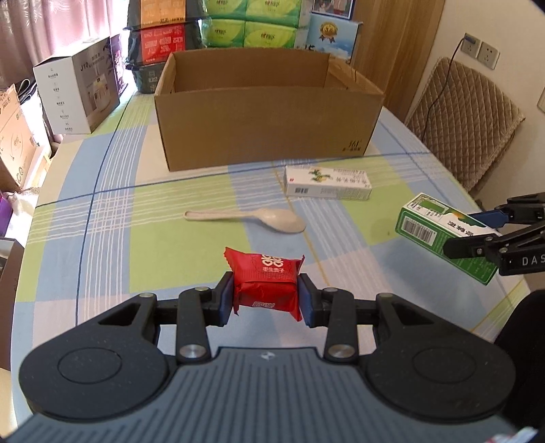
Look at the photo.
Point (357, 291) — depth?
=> About 26.8 centimeters from the camera.
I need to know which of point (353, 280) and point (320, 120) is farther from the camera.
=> That's point (320, 120).
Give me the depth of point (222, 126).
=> Depth: 32.3 centimeters.
